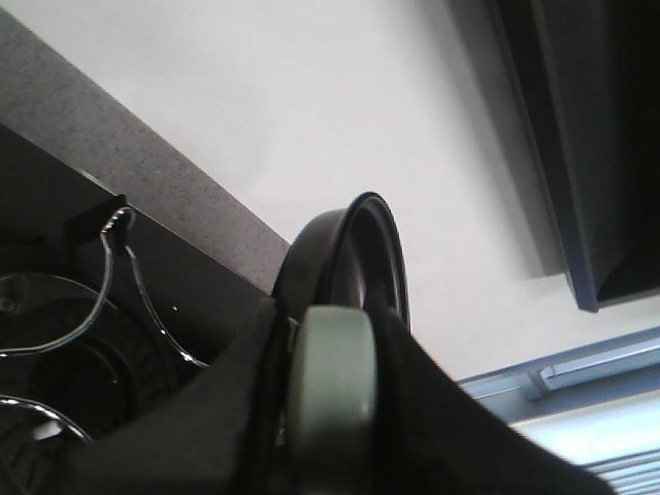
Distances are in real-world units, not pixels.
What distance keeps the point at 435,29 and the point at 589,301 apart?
0.512 meters

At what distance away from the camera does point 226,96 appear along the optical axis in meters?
0.452

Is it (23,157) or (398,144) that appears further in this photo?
(398,144)

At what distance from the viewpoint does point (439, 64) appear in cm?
44.7

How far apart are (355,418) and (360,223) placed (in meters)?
0.150

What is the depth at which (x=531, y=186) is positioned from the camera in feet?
1.986

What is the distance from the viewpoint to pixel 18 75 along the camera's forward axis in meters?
0.357

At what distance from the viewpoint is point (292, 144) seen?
1.668 feet

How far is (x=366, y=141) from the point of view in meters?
0.516

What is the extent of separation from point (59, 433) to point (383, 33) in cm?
35.5

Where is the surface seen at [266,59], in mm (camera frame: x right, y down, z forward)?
(-54, -139, 426)

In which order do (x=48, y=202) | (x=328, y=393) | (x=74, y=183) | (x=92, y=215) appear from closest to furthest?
(x=328, y=393), (x=92, y=215), (x=48, y=202), (x=74, y=183)

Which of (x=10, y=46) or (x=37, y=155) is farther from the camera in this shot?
(x=10, y=46)

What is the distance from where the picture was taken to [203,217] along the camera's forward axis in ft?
1.651

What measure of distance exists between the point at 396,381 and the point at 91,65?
41.8 centimetres

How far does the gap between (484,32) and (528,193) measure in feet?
0.830

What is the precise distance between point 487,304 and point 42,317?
72.8cm

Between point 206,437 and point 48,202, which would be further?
point 48,202

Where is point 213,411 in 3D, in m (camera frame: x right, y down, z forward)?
(-0.017, 0.027, 0.072)

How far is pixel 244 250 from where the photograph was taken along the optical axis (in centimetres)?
55.3

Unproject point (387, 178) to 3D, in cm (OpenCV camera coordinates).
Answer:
(6.3, -5.1, 56.7)

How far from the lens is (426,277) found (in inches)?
30.21

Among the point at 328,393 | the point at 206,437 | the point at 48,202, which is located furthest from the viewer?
the point at 48,202
